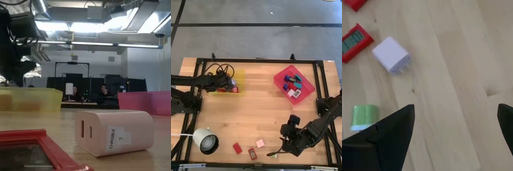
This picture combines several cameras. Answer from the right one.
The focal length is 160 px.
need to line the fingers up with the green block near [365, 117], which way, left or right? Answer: left
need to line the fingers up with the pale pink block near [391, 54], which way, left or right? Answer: left
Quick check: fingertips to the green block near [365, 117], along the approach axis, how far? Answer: approx. 8.8 cm
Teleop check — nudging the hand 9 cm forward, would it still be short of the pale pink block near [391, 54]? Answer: yes
